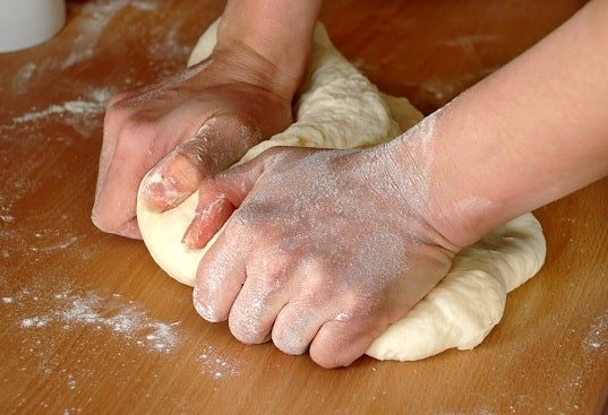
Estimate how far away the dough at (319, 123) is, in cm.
59.8
